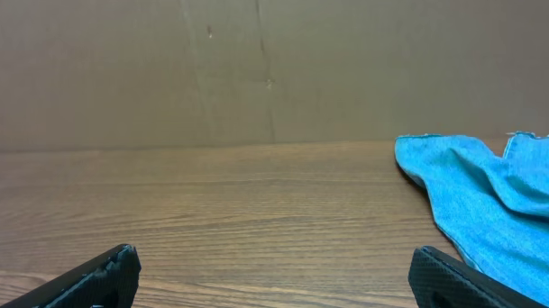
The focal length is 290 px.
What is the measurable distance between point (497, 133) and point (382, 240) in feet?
1.32

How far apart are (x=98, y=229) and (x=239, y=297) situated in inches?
10.36

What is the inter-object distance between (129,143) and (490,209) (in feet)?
2.35

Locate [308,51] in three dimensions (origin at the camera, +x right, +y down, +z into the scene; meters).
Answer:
(0.065, -0.194, 0.554)

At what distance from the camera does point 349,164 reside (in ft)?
1.74

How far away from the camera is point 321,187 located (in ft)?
1.54

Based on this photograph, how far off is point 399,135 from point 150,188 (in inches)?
19.62

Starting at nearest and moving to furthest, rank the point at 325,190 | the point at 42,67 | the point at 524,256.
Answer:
the point at 524,256 → the point at 325,190 → the point at 42,67

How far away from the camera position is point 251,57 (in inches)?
22.58

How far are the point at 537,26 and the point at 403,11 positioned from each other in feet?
0.72

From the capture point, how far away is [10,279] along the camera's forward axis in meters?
0.35

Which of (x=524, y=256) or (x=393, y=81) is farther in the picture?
(x=393, y=81)

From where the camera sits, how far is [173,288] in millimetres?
319

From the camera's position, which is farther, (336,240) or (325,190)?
(325,190)

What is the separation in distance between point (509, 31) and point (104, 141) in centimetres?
87.0

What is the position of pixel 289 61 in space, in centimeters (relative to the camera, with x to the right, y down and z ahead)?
(3.0, -17.9, 56.7)

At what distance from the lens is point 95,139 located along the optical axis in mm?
719

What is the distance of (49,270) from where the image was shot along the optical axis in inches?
14.23

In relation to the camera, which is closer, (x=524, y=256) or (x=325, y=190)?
(x=524, y=256)

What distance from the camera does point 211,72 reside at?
599 mm

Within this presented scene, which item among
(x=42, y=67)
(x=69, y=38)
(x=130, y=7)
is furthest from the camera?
(x=42, y=67)

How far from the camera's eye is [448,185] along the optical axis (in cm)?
38.6

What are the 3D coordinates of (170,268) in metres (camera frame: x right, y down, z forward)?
(-0.123, 0.137, 0.346)
